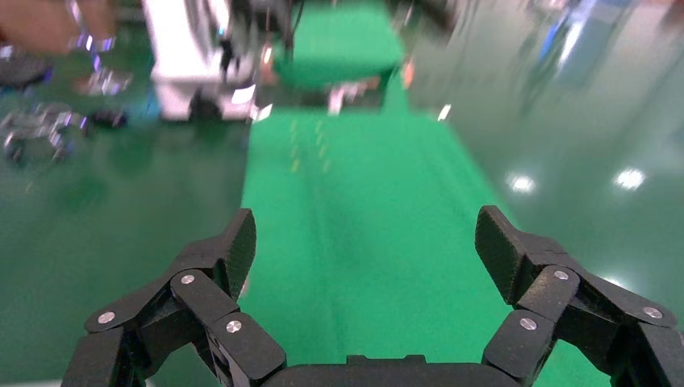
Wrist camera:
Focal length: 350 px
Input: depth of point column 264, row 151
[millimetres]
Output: Somewhere near 915mm.
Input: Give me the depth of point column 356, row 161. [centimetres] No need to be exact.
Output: It's roughly 90cm from the lens.
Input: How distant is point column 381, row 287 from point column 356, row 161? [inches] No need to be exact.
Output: Just about 15in.
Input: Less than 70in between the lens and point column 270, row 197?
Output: yes
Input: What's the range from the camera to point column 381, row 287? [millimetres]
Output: It's about 623mm away.
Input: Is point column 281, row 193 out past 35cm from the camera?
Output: yes
